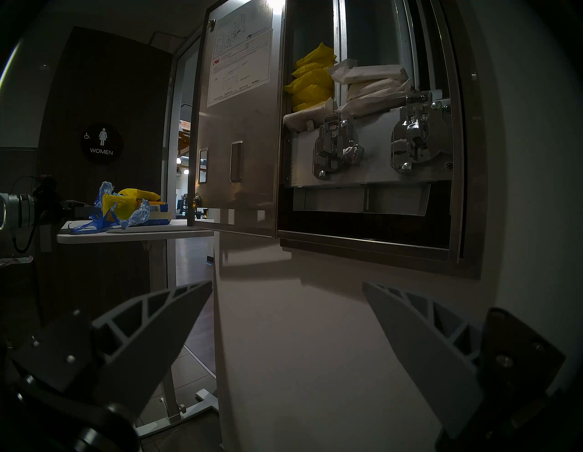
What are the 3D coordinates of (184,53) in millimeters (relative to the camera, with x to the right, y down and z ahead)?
(-847, -1408, 1597)

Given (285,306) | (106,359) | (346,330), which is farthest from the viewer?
(285,306)

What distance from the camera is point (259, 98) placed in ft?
1.468

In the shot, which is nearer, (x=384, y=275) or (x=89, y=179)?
(x=384, y=275)

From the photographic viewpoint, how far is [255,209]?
1.511ft

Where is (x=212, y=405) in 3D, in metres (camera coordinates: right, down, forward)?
(-0.406, 0.980, 1.051)

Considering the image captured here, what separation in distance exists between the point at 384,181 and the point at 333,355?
0.318 meters

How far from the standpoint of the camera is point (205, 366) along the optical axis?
1421 millimetres

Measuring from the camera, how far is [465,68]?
0.767ft

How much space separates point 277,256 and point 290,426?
41.4 centimetres

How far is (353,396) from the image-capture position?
14.09 inches

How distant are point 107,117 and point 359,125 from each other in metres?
1.841

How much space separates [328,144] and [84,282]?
1798mm

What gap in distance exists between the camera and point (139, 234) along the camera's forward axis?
0.514 metres

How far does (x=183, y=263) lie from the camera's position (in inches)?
125.56

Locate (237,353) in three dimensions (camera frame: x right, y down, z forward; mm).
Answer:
(-140, 361, 591)

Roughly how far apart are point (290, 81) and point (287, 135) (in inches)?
4.10

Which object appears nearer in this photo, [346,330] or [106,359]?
[106,359]

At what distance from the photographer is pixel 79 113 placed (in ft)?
3.948

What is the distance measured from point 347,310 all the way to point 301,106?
36.6 centimetres

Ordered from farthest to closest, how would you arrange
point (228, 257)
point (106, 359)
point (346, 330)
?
point (228, 257) → point (346, 330) → point (106, 359)

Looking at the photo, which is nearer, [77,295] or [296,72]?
[296,72]

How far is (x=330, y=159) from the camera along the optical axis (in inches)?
13.16
